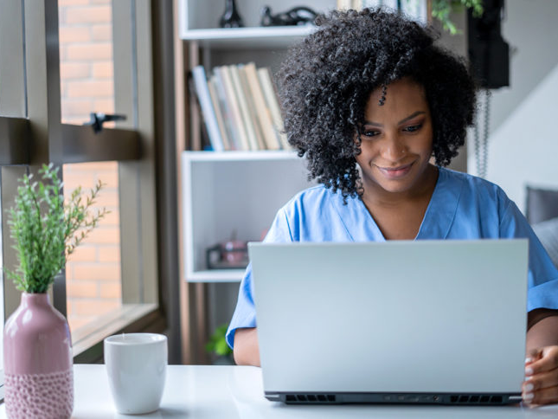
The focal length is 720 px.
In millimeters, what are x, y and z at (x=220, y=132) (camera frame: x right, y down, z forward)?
(-203, -267, 2492)

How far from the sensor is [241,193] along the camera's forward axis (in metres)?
2.81

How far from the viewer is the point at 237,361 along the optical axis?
1346 millimetres

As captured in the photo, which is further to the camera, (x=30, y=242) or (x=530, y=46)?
(x=530, y=46)

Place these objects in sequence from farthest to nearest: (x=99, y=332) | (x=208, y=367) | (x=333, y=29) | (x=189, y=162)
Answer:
(x=189, y=162), (x=99, y=332), (x=333, y=29), (x=208, y=367)

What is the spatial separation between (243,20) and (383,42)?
1368mm

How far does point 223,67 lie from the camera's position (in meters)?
2.47

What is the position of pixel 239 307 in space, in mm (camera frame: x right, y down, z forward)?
(-77, 190, 1400)

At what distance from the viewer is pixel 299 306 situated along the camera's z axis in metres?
0.95

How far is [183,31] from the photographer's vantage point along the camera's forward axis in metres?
2.41

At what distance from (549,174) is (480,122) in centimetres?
51

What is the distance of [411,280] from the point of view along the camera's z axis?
0.92 meters

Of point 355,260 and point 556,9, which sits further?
point 556,9

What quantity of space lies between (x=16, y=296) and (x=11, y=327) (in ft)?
2.19

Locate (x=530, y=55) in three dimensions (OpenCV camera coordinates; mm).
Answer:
(1395, -851, 4018)

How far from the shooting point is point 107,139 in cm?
214

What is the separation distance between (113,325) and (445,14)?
144 centimetres

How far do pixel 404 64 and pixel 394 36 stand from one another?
92 millimetres

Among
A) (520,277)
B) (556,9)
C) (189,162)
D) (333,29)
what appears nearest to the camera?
(520,277)

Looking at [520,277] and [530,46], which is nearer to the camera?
[520,277]

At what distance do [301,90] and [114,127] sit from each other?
94 cm

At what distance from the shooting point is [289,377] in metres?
1.00

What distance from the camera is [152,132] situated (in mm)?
2429
